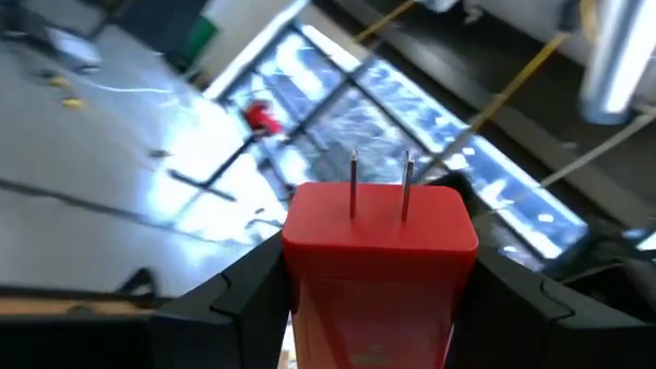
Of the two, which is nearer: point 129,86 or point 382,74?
point 129,86

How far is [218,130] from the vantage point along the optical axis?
464.1 cm

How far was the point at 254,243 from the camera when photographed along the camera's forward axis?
320.6 centimetres

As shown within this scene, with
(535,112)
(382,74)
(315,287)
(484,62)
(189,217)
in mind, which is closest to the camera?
(315,287)

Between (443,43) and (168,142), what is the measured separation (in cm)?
304.7

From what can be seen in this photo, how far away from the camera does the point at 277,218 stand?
3783 millimetres

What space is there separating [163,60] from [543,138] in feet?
15.67

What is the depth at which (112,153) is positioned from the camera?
2.50m

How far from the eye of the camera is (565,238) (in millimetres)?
2923

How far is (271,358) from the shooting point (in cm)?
8.2

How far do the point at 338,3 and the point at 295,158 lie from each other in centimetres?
291.6

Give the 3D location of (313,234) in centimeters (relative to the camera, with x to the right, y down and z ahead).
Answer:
(-0.3, 1.2, 8.7)

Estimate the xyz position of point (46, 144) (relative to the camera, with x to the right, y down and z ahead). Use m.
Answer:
(-1.624, -0.229, 2.048)

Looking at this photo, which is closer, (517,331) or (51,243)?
(517,331)

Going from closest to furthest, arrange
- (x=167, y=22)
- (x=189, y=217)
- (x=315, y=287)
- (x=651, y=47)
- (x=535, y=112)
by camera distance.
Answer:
1. (x=315, y=287)
2. (x=651, y=47)
3. (x=189, y=217)
4. (x=535, y=112)
5. (x=167, y=22)

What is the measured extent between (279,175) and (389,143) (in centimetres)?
190.2

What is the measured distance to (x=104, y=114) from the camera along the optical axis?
9.095 ft

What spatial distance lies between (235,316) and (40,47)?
11.793ft

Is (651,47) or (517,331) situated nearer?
(517,331)

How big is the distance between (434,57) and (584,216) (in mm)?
2161

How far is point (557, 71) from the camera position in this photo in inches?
126.46

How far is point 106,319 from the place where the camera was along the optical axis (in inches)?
1.41

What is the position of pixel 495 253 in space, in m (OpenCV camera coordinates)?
(0.042, 0.017, 0.088)
